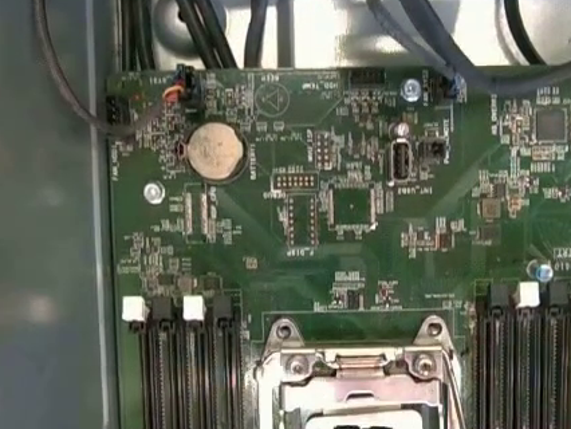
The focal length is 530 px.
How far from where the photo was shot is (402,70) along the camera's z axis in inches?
7.64

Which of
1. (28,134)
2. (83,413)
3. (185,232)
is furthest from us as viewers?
(185,232)

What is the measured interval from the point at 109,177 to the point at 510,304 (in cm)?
15.2

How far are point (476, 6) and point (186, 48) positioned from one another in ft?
0.37

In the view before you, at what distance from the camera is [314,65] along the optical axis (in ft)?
0.69

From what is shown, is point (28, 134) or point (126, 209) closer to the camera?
point (28, 134)

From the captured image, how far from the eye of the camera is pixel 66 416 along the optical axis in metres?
0.17

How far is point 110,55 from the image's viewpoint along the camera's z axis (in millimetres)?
208

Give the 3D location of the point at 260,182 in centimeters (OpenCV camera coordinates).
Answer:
(-0.9, -1.1, 19.8)

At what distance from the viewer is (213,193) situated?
199mm

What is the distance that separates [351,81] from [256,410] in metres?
0.12

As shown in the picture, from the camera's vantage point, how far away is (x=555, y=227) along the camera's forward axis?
18.9 centimetres

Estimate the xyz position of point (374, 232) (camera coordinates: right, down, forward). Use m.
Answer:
(0.033, 0.007, 0.194)

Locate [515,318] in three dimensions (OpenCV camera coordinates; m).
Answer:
(0.084, 0.038, 0.186)

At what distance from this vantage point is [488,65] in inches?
7.54

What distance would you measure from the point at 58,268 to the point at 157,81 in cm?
7.6

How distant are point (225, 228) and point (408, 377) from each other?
0.09m

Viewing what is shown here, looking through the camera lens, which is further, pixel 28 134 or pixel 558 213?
pixel 558 213

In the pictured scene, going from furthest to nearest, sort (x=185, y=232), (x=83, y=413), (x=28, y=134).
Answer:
(x=185, y=232), (x=83, y=413), (x=28, y=134)

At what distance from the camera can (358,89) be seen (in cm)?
19.5

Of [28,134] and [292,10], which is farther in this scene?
[292,10]

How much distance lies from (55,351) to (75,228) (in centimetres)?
4.0

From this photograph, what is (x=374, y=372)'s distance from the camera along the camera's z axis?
0.617 feet
